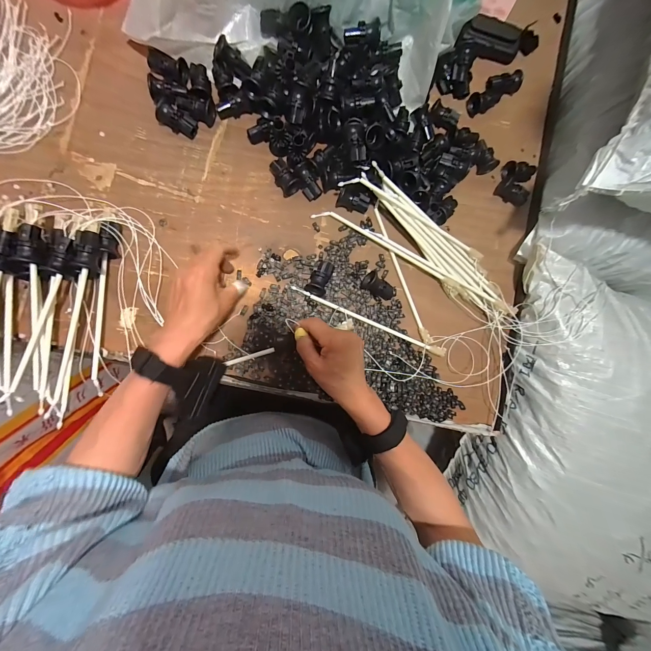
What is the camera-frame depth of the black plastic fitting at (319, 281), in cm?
41.6
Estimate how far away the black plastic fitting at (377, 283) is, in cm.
42.8
